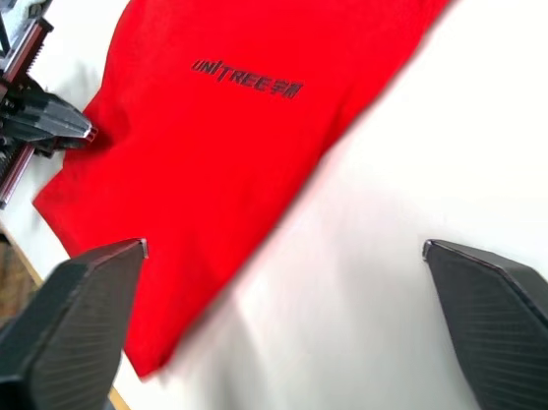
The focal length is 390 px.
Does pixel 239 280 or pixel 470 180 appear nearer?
pixel 470 180

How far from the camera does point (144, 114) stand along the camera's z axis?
21.9cm

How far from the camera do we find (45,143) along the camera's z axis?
0.739 feet

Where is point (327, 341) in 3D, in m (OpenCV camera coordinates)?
(0.016, 0.042, 0.117)

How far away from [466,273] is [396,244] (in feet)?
0.100

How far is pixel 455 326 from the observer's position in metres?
0.089

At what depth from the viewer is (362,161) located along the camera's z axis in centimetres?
12.9

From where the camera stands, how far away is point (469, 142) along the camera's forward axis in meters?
0.110

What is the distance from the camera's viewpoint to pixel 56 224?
0.244m

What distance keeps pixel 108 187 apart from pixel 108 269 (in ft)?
0.501

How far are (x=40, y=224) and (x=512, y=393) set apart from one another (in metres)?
0.281

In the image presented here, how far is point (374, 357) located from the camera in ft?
0.348

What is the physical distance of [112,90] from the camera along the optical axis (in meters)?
0.250

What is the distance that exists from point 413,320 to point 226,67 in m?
0.142

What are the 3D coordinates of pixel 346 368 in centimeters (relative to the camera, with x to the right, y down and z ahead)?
(2.1, 4.7, 11.0)

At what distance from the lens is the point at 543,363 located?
61 millimetres

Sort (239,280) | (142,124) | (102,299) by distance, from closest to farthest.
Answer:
1. (102,299)
2. (239,280)
3. (142,124)

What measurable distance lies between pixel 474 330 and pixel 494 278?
1.5 cm

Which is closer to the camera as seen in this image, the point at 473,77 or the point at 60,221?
the point at 473,77

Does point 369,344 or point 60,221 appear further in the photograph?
point 60,221

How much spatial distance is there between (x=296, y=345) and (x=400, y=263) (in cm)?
4.3

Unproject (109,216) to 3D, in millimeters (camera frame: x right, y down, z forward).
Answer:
(-89, 6, 207)

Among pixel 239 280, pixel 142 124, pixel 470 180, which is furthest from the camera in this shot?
pixel 142 124
